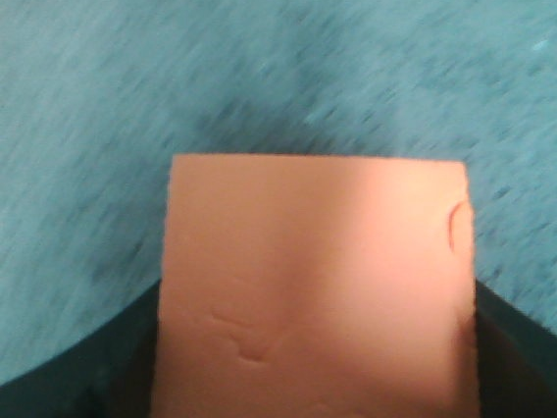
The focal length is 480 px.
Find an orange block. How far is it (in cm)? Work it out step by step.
Position in the image: (317, 306)
Endpoints: (160, 302), (474, 302)
Size in pixels = 474 - 160 = 314 px
Actual size ≈ 6.0 cm
Distance from the camera = focal length × actual size / size in pixels = 480 × 6.0 / 314 = 9.2 cm
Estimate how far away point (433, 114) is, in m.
0.161
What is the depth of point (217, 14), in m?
0.171
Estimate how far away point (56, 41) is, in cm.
17.4
